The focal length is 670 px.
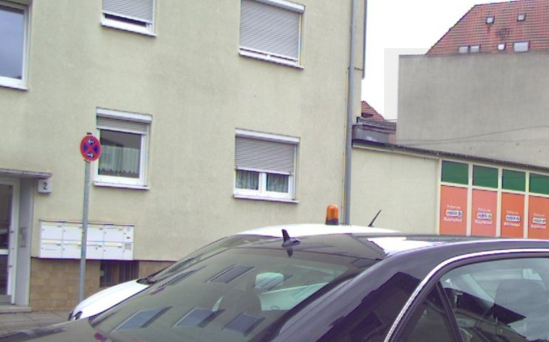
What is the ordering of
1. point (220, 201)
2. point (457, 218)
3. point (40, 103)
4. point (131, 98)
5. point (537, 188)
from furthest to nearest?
1. point (537, 188)
2. point (457, 218)
3. point (220, 201)
4. point (131, 98)
5. point (40, 103)

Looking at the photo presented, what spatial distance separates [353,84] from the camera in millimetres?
16001

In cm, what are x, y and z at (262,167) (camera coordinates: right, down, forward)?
(-26, -7, 1475)

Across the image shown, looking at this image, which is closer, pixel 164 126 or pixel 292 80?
pixel 164 126

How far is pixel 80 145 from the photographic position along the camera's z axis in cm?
1084

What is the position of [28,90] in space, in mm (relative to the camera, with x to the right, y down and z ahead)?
(-4365, -1359, 12109)

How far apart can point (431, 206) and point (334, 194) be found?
3.19m

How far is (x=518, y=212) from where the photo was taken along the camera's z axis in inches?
745

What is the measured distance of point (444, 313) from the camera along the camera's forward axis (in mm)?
3402

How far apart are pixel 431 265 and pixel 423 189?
1524cm

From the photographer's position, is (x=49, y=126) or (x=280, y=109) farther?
(x=280, y=109)

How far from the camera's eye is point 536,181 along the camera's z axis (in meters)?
19.4

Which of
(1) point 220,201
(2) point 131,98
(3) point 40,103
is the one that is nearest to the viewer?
(3) point 40,103

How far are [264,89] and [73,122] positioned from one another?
4.21 m

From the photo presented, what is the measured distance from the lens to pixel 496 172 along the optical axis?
18.5 metres

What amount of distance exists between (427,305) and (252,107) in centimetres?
1132

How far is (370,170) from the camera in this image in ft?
53.3

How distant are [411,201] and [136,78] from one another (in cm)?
758

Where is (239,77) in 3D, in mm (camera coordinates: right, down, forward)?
(-721, -1905, 14431)

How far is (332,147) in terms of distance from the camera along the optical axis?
15530 millimetres

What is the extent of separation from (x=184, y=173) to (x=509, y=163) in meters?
9.94

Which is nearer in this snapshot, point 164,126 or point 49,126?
point 49,126

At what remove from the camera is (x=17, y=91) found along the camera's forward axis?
12.0m
